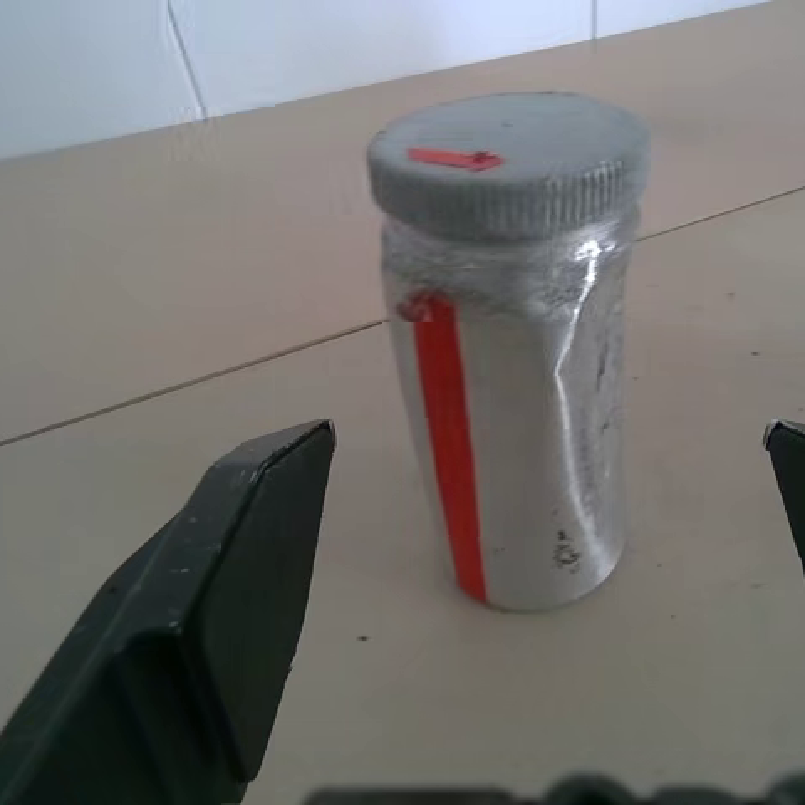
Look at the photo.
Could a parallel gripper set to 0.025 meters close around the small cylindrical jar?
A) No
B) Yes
A
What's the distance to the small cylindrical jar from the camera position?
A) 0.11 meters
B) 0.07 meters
A
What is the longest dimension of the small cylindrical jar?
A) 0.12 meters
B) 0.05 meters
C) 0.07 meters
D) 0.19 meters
A
